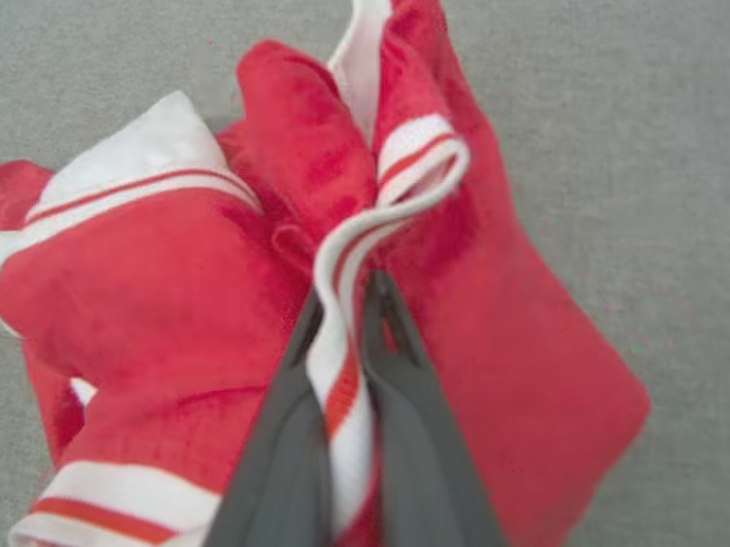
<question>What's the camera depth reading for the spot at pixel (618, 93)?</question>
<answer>20.0 centimetres</answer>
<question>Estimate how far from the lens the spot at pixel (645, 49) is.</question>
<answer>20.6 centimetres</answer>
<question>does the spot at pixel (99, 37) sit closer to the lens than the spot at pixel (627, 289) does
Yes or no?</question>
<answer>No</answer>
